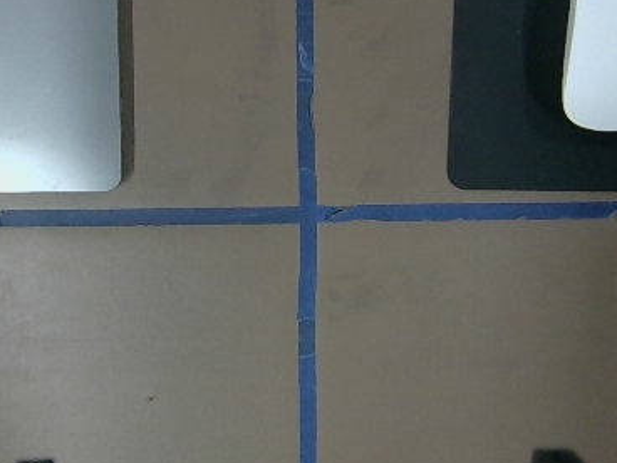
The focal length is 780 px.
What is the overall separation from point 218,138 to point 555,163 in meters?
0.192

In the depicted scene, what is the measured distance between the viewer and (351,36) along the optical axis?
1.425 ft

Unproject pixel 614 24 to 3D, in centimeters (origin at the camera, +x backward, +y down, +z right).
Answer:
(-42.0, -10.9, 15.9)

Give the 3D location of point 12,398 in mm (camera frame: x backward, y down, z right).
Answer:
(-455, 100, -176)

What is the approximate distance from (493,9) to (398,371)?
8.42 inches

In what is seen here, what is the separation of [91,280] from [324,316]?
137mm

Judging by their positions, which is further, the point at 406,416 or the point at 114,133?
the point at 406,416

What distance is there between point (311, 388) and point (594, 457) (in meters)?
0.174

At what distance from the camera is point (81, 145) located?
1.397 ft

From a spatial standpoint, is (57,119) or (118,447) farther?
(118,447)

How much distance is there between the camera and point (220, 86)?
43.3cm

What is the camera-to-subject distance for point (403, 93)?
1.452 feet

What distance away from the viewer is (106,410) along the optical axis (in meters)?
0.461

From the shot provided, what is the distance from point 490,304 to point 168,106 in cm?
21.8

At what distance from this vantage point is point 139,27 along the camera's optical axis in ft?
1.389

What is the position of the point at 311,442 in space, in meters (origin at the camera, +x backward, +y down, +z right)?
(-0.474, 0.125, 0.001)

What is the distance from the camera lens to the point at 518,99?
44.9cm

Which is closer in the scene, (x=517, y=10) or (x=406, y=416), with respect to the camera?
(x=517, y=10)

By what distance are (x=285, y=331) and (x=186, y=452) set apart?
0.095 meters

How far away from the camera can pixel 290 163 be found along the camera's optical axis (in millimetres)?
444

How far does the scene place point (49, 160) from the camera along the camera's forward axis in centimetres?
42.6
